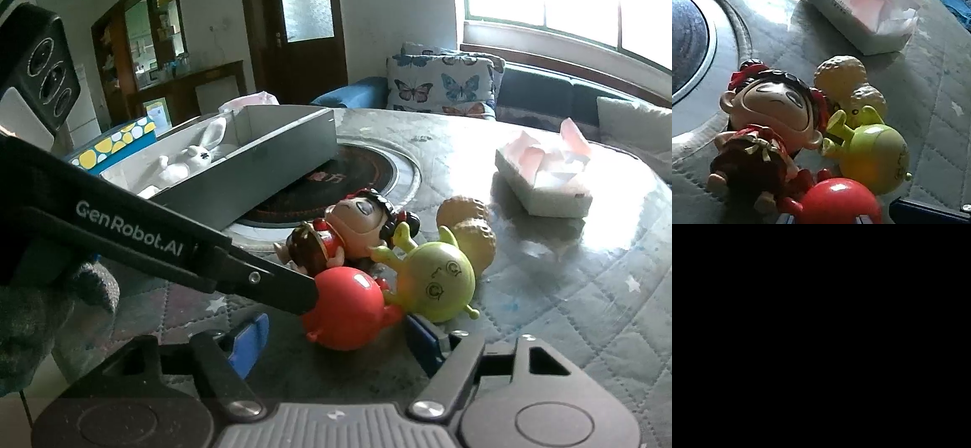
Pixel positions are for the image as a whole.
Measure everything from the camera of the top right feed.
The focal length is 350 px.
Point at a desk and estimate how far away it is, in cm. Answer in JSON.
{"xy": [953, 109], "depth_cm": 39.2}
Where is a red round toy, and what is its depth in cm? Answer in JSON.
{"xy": [838, 216], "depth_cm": 17.9}
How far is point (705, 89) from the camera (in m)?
0.26
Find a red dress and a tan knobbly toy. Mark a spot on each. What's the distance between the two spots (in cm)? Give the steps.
Red dress: at (776, 144), depth ~ 19.3 cm
Tan knobbly toy: at (846, 81), depth ~ 27.1 cm
Difference across the image ~ 6.5 cm
Depth difference = 27.1 - 19.3 = 7.8 cm
Total distance = sqrt(difference across the image**2 + depth difference**2) = sqrt(6.5**2 + 7.8**2) = 10.2 cm
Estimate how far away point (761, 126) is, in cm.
19.7
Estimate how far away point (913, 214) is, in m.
0.21
